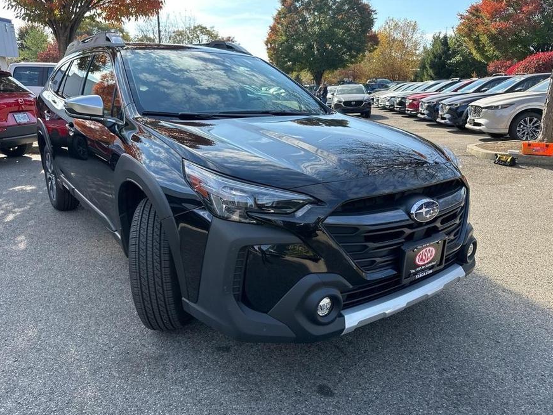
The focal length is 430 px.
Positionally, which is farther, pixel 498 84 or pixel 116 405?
pixel 498 84

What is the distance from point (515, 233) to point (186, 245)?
359cm

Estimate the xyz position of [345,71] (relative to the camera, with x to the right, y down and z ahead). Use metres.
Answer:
(9.12, -17.97, 56.68)

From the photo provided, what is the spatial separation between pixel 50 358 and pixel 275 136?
1.77m

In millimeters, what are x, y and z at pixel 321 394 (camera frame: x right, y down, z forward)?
(224, 931, 2143)

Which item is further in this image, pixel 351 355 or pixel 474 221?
pixel 474 221

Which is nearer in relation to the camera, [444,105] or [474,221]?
[474,221]

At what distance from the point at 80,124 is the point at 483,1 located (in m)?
28.8

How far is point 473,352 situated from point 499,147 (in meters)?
6.94

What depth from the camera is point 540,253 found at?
3830mm

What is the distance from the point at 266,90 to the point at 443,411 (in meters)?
2.46

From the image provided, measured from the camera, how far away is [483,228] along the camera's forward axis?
4.45 metres

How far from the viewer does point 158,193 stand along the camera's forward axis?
2.15 meters

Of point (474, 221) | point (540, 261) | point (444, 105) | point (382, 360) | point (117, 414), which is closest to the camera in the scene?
point (117, 414)

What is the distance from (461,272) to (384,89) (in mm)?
30719

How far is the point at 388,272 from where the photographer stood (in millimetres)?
2084

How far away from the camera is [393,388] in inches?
85.7

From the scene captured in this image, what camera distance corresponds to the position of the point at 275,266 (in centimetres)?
185

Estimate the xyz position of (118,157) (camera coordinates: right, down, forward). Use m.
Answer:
(-0.98, -0.31, 2.64)

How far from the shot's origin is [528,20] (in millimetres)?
24435

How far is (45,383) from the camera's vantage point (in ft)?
7.16

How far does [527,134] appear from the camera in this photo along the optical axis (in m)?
9.64

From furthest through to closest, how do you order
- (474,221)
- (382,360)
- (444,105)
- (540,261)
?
(444,105) > (474,221) > (540,261) > (382,360)
